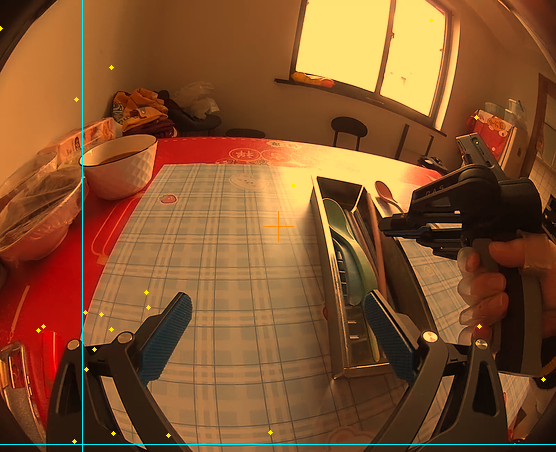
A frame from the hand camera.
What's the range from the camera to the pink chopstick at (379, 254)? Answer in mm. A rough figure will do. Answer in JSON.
{"value_mm": 229}

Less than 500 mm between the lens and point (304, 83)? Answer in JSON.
{"value": false}

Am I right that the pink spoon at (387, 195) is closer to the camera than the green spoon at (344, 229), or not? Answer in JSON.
{"value": false}

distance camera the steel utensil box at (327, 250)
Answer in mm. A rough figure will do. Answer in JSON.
{"value_mm": 207}

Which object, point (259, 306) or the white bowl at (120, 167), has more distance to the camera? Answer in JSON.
{"value": "white bowl at (120, 167)"}

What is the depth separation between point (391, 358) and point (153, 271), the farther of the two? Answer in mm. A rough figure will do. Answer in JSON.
{"value_mm": 124}

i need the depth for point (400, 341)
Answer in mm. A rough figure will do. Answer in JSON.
{"value_mm": 66}

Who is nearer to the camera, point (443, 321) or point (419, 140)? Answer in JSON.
{"value": "point (443, 321)"}

